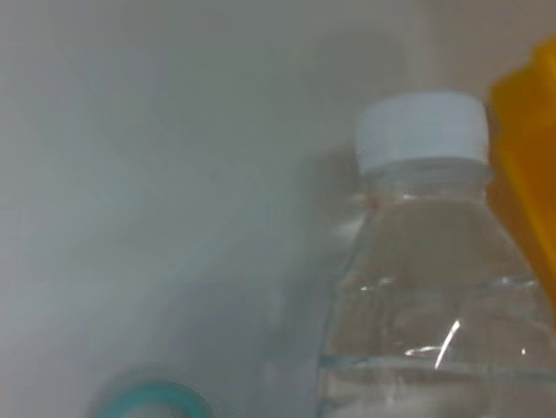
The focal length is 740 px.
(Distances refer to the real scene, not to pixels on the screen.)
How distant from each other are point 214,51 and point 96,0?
0.120 ft

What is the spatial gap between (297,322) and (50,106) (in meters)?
0.092

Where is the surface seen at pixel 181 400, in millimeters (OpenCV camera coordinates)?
(-26, 51, 202)

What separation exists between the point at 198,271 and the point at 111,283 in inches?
0.95

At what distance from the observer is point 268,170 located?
0.218 m

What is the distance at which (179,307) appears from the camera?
0.675ft

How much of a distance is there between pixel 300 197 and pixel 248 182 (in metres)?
0.016

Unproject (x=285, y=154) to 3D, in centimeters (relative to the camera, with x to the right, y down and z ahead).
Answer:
(0.2, -1.6, 22.0)

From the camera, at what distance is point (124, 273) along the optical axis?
203mm

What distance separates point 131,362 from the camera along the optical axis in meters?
0.200

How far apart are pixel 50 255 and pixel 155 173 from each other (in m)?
0.036

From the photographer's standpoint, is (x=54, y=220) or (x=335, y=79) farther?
(x=335, y=79)

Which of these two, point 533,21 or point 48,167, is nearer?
point 48,167

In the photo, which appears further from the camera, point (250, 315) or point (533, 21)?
point (533, 21)

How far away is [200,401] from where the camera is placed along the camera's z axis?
203 millimetres

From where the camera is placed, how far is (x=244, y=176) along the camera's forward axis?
21.6cm

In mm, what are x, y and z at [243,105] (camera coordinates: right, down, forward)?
(-10, -31, 219)

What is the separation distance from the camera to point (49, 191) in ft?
0.660

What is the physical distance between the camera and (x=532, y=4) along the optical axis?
250 mm

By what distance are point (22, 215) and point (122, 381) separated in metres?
0.052

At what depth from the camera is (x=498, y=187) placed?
0.763ft
